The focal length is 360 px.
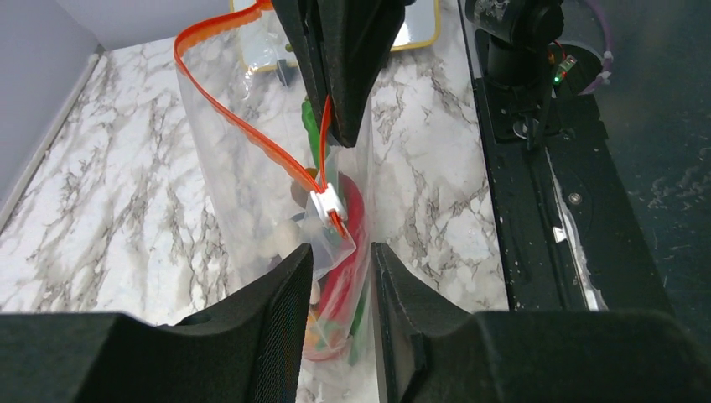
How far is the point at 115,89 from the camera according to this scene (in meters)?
0.667

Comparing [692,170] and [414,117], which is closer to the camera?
[692,170]

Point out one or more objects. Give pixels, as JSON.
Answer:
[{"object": "clear floppy zip-top bag", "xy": [235, 197]}, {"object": "orange-red zipper strip", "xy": [251, 129]}]

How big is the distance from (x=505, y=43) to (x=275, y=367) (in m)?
0.422

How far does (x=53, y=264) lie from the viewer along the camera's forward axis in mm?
489

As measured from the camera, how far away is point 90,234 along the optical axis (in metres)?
0.499

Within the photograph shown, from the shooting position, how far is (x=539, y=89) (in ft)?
1.407

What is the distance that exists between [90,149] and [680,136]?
80.9 cm

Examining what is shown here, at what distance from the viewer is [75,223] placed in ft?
1.699

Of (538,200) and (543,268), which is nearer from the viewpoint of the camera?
(543,268)

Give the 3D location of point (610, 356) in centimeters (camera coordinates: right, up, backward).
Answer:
(2.2, -1.3, -3.2)

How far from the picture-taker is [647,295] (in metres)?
0.307

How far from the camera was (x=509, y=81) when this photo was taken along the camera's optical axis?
0.428 metres

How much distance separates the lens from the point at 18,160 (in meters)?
0.615

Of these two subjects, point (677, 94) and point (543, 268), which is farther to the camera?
point (677, 94)

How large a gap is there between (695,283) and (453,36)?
408mm

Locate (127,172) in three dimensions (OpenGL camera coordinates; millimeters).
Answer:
(-351, 51, -546)

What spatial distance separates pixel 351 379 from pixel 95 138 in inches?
23.03
